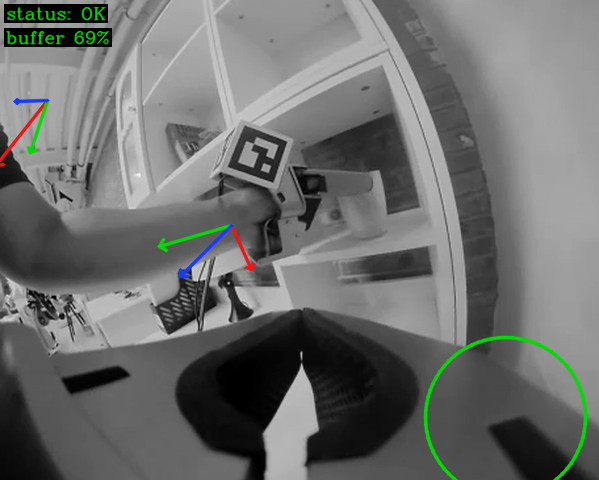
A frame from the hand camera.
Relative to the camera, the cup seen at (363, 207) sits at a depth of 276 millimeters.
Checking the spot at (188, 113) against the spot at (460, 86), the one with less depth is the spot at (460, 86).
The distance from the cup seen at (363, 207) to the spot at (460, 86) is 416 millimeters.
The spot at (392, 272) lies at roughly 573 millimeters from the camera.
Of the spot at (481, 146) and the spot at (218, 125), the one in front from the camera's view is the spot at (481, 146).
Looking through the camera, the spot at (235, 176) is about 191 millimeters away.
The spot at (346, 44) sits 363 millimeters from the camera.
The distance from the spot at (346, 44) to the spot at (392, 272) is 665 millimeters.
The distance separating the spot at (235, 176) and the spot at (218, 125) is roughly 620 millimeters.
